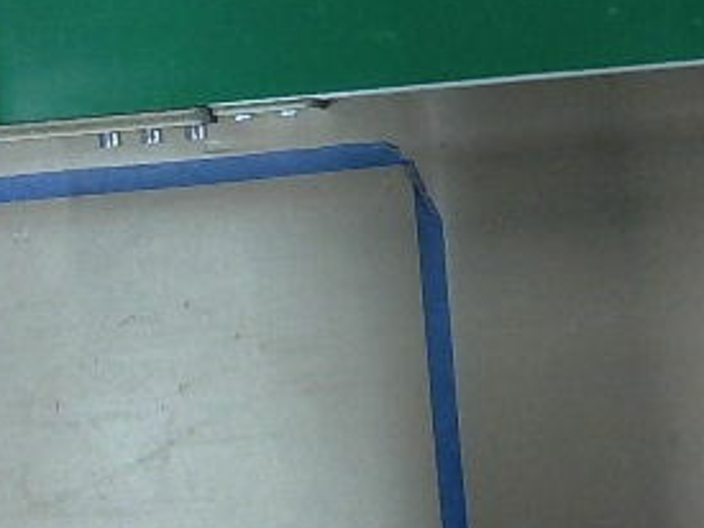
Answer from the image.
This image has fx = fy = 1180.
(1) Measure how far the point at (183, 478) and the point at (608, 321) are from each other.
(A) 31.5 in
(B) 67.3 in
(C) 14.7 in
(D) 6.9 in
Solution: D
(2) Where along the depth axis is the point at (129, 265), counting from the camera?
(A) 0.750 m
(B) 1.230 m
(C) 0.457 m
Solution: C
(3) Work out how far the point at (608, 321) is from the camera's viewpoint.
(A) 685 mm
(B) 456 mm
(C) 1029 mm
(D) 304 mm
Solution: B
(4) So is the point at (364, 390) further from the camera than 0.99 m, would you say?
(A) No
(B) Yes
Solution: A
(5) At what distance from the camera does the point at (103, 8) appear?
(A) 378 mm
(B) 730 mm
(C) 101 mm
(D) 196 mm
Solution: A
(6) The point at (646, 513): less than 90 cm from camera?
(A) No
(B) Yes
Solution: B
